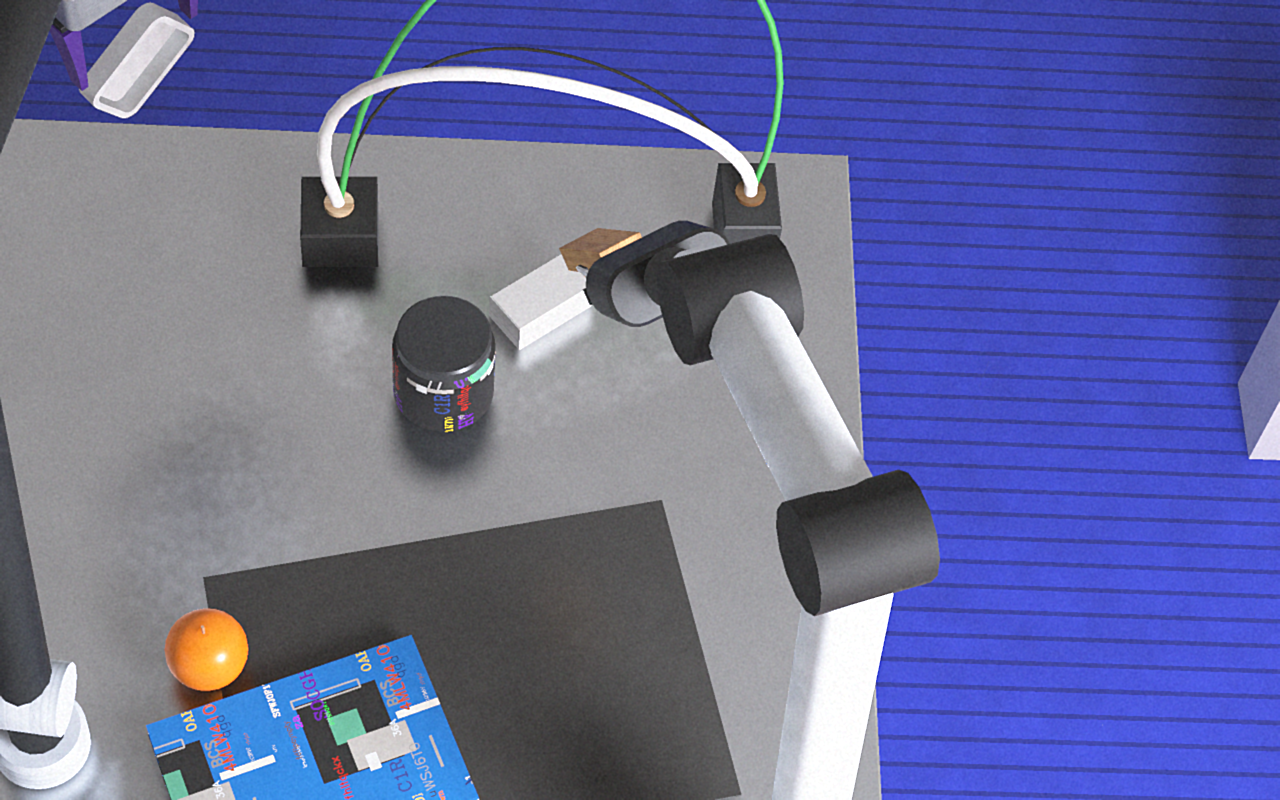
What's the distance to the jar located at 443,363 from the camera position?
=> approx. 2.16 m
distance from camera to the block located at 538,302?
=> approx. 2.27 m
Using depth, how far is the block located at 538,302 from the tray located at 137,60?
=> approx. 0.43 m
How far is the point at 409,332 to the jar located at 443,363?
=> approx. 0.04 m
